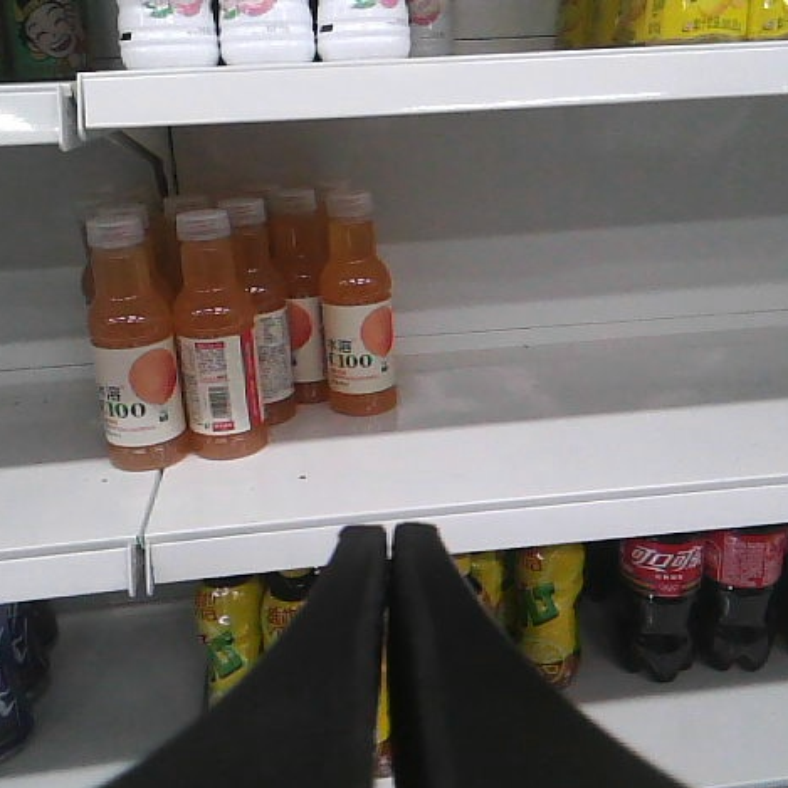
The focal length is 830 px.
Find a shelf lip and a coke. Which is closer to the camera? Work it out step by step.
Shelf lip: at (120, 99), depth ~ 46.6 cm
Coke: at (657, 567), depth ~ 79.6 cm
Depths: 46.6 < 79.6
Closer: shelf lip
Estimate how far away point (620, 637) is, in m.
0.864
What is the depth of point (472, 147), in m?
0.853
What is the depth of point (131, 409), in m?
0.654
